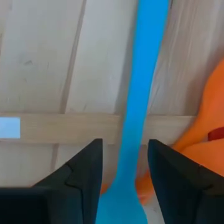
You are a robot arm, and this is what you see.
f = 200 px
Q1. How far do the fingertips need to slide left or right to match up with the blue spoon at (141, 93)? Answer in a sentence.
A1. The lateral move that lines the hand up with the blue spoon at (141, 93) is 10 mm to the right.

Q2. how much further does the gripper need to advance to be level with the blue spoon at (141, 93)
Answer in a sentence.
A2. Along where the gripper points, the separation between its tips and the blue spoon at (141, 93) is 27 mm.

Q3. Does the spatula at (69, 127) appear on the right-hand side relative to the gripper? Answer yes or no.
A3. no

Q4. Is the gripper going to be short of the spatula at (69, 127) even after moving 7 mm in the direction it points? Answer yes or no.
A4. yes

